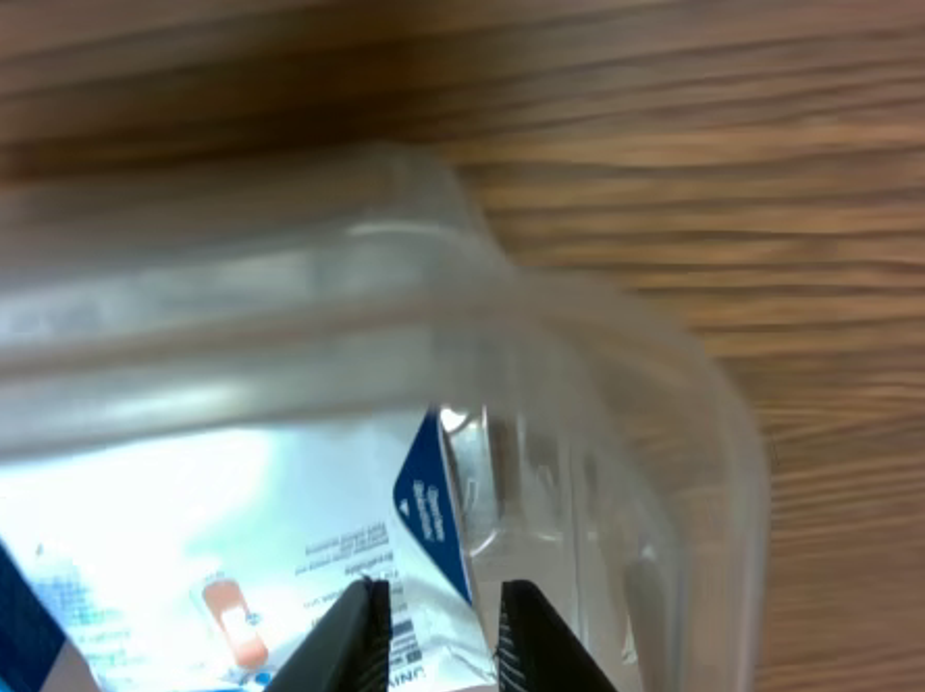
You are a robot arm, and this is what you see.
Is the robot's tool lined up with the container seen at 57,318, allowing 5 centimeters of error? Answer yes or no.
No.
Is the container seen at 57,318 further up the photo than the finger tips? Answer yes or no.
Yes.
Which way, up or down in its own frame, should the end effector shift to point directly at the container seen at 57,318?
It's up in the gripper's frame.
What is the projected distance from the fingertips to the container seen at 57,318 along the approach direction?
Something like 6.2 centimeters.
